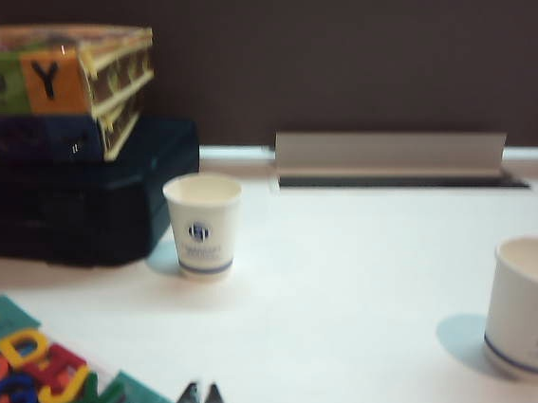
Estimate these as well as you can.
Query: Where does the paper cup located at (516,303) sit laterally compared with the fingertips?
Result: 19.0 cm right.
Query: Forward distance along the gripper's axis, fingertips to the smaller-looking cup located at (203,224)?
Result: 26.5 cm.
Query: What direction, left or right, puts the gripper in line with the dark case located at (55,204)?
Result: Left.
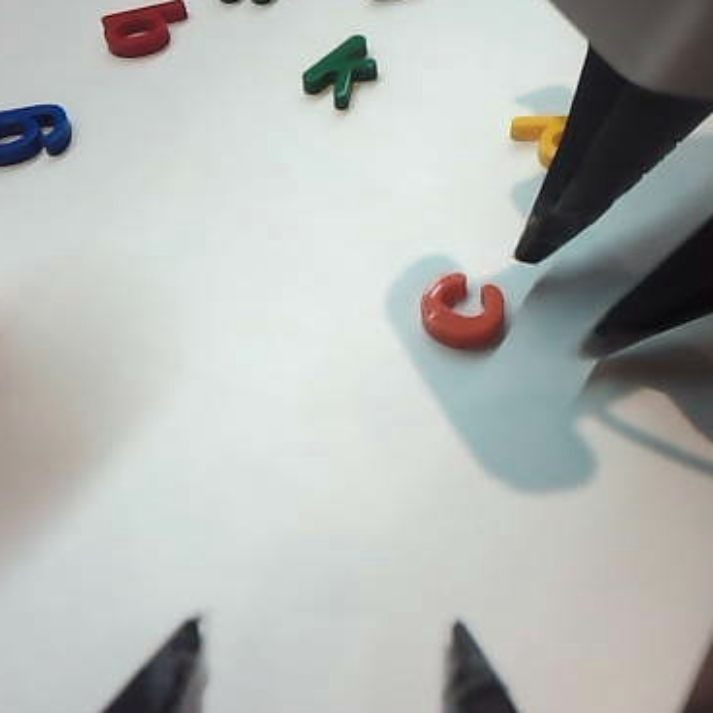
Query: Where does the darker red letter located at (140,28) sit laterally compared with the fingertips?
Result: 9.6 cm left.
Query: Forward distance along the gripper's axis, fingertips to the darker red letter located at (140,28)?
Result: 28.1 cm.
